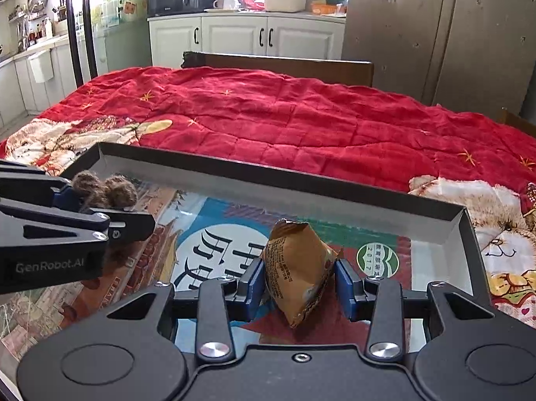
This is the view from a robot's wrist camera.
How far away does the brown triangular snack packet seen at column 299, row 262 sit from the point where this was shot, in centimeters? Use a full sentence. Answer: Relative to the camera, the brown triangular snack packet seen at column 299, row 262 sits at a depth of 12.5 cm.
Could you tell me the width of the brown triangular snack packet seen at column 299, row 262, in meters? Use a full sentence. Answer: To fit around the brown triangular snack packet seen at column 299, row 262, the fingers should spread 0.030 m.
